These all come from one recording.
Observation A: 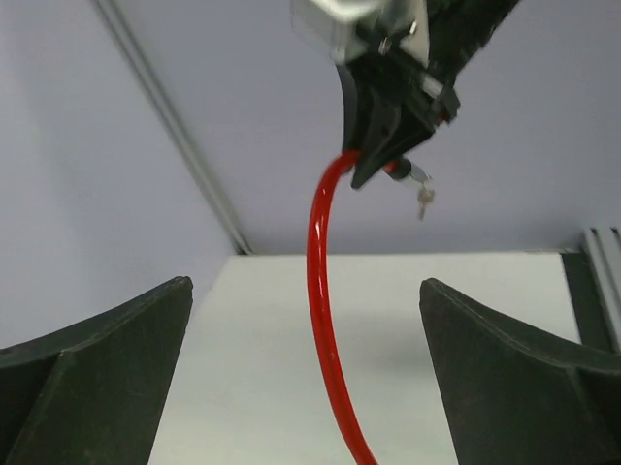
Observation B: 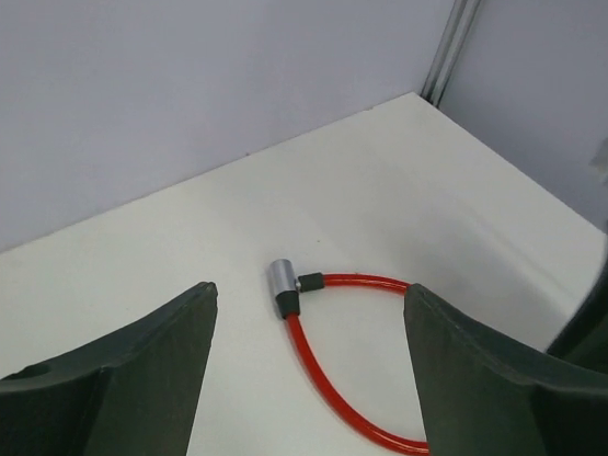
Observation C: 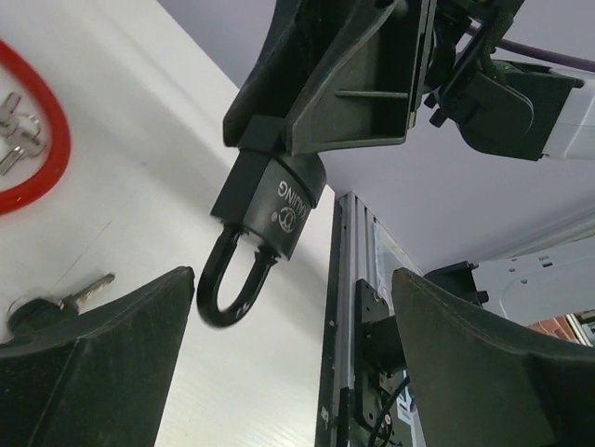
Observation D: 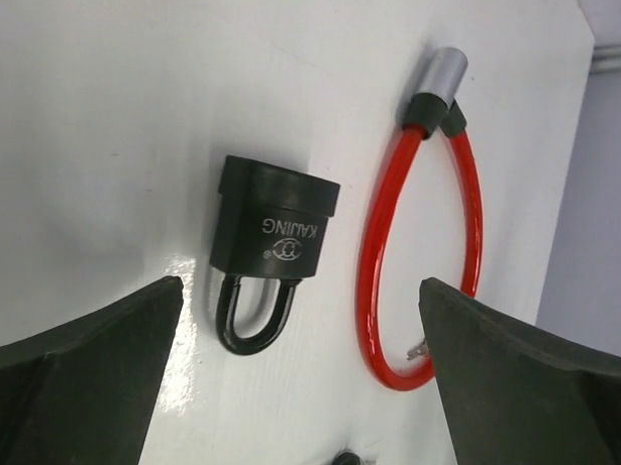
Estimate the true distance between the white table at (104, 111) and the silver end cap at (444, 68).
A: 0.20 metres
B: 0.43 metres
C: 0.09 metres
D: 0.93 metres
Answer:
A
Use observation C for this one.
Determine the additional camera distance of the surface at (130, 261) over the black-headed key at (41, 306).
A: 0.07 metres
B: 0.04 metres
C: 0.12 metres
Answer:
A
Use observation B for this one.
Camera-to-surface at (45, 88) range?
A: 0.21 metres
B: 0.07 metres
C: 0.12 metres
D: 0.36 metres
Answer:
D
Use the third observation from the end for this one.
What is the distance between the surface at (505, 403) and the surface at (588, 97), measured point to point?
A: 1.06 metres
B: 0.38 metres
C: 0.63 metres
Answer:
C
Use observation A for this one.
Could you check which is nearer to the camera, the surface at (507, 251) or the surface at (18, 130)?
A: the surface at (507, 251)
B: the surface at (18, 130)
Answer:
B
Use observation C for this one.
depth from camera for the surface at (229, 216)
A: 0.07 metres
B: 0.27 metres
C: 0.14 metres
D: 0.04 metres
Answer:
C
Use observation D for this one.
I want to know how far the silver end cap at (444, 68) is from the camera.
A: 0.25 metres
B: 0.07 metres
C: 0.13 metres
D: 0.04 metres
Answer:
A
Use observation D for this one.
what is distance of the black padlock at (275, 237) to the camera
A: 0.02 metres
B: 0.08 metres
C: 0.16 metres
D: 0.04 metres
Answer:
C
